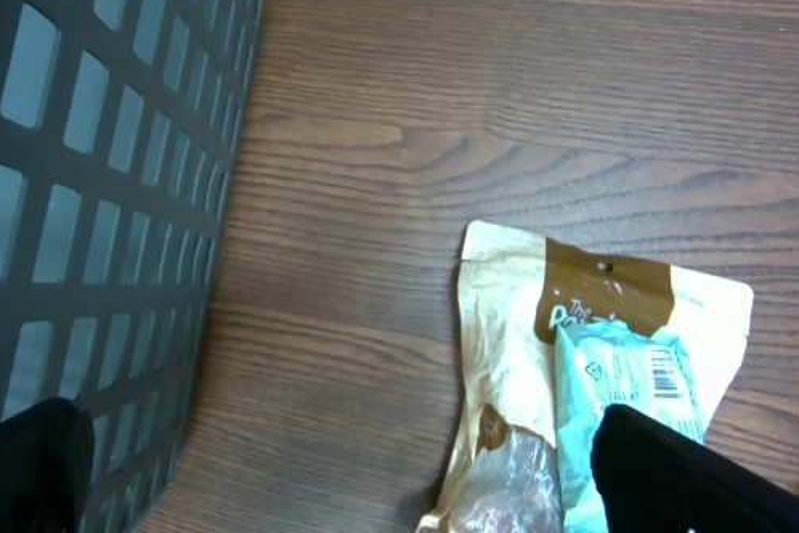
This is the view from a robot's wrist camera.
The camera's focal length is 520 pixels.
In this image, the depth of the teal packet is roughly 246 mm.
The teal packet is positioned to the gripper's right.
